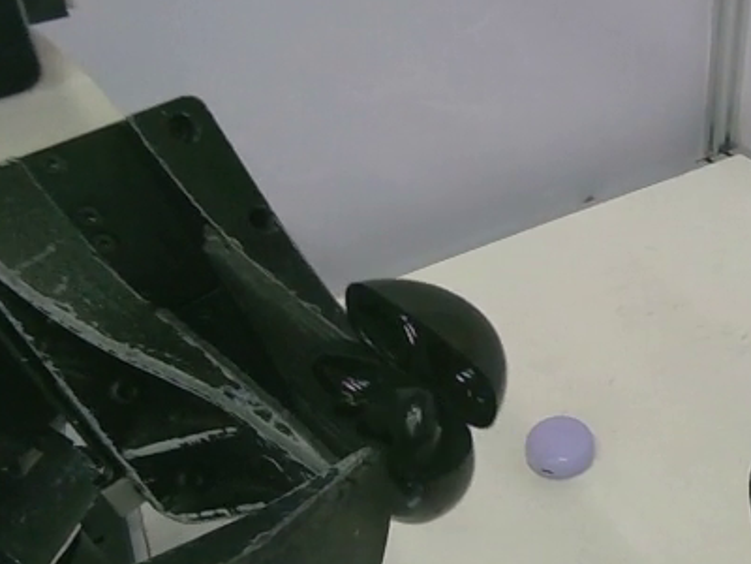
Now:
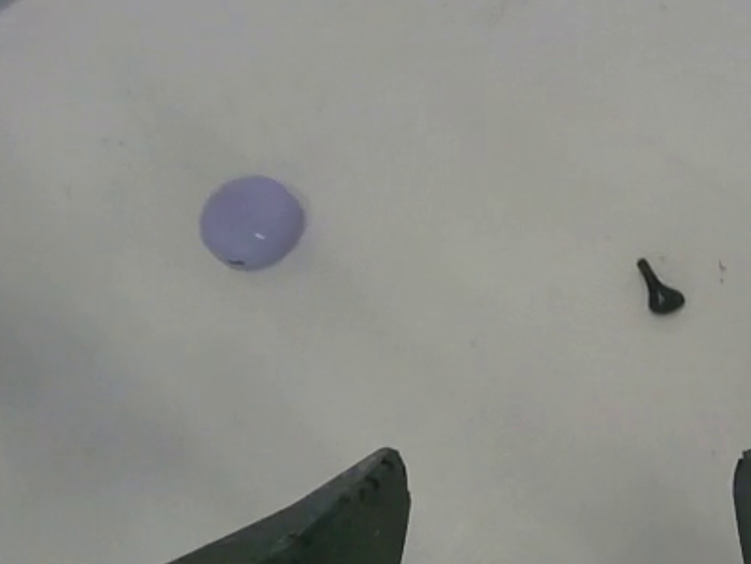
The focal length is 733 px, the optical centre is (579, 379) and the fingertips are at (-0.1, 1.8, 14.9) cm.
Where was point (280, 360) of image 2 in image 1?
[568, 545]
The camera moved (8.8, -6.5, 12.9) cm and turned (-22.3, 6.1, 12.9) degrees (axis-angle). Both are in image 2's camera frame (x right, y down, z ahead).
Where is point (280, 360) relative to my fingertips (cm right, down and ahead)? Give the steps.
In image 1: (568, 545)
Lens distortion: small
Corrected for the turn = (568, 545) rotated by (22.3, -6.1, -12.9) degrees = (495, 265)
Parallax in x = 495 − 280 = 215 px
Pixels from centre = 495 − 579 = -84 px
Depth = (focal length × move right − pixels from centre × move ahead) ÷ parallax = (733 × 8.8 − (-84) × 12.9) ÷ 215 = (6450.4 − (-1083.6)) ÷ 215 = 7534 ÷ 215 = 35.0 cm
Right of the camera = (x − centre x) × depth ÷ focal length = (280 − 579) × 35.0 ÷ 733 = -14.3 cm
Down from the camera = (y − centre y) × depth ÷ focal length = (360 − 379) × 35.0 ÷ 733 = -0.9 cm
From the fingertips = (right, down, depth) − fingertips = (-14.3, -0.9, 35.0) − (-0.1, 1.8, 14.9) = (-14.2, -2.7, 20.1) cm
Between the fingers? no
